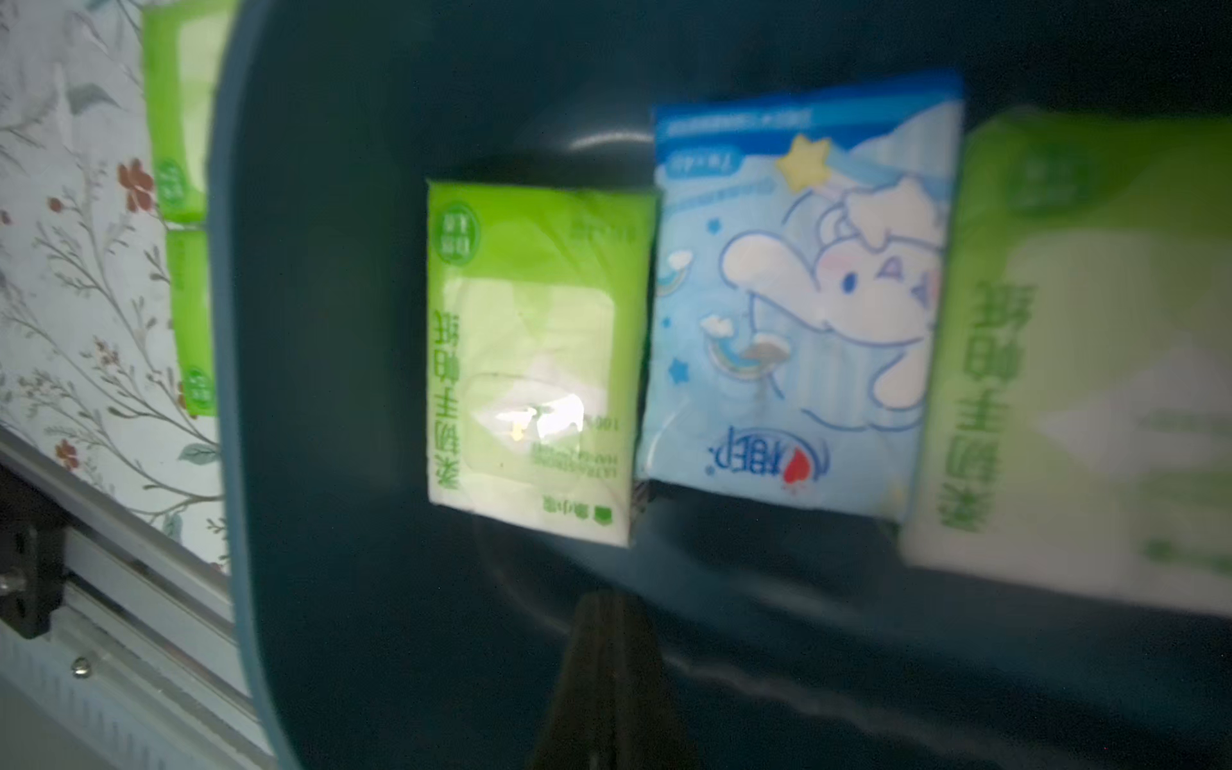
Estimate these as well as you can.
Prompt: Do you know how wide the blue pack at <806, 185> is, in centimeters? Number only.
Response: 4.8

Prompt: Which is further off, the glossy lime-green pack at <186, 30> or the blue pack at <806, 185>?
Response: glossy lime-green pack

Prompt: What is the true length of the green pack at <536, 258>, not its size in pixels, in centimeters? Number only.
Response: 6.7

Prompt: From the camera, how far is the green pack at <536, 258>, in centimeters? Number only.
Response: 8.7

